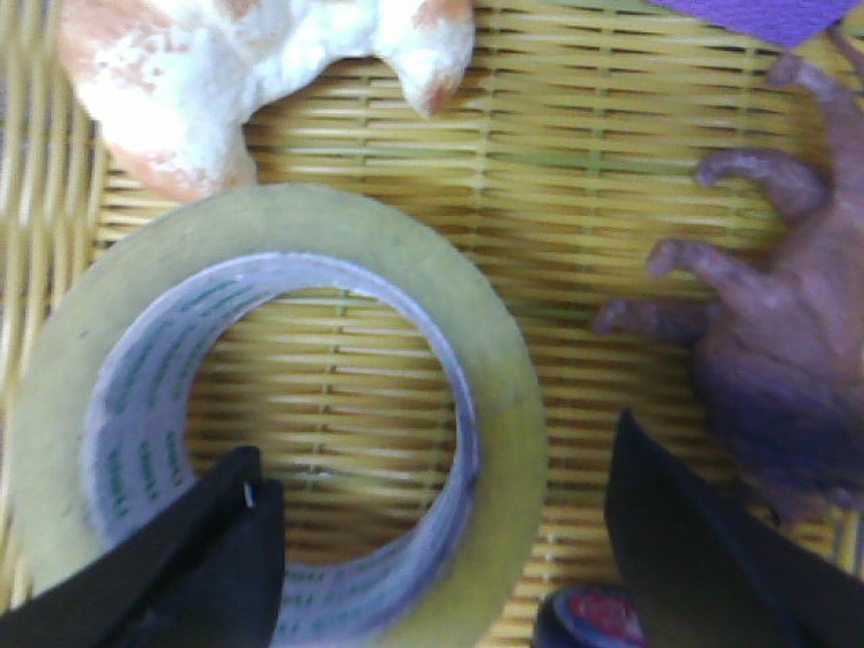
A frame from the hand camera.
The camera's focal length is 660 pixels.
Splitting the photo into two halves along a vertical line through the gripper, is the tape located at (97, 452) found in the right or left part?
Left.

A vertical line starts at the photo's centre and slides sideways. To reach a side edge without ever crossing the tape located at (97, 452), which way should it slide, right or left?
Right.

